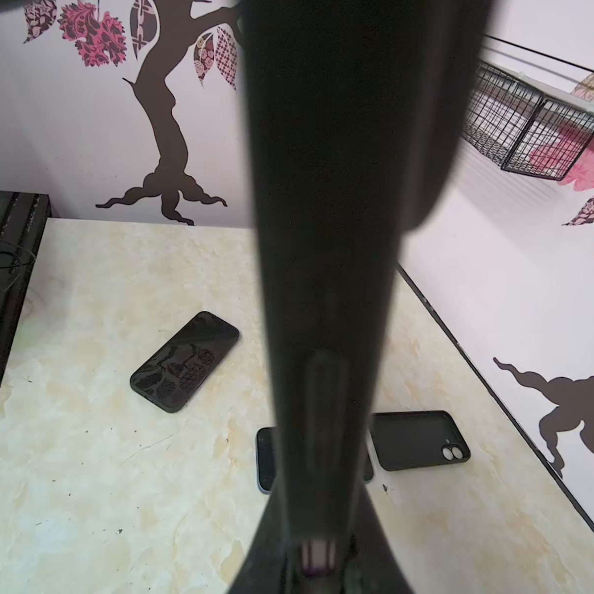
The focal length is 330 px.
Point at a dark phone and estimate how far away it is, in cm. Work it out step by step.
Pixel: (174, 372)
Endpoints: (149, 400), (218, 317)
Apparent span = √((218 − 149)² + (400 − 317)²) = 108 px
Real span ≈ 14.8 cm
Distance from the camera = focal length × real span ÷ apparent span = 330 × 14.8 ÷ 108 = 45.2 cm
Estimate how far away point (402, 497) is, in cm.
41.9
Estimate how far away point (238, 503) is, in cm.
36.0
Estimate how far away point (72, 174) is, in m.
0.617
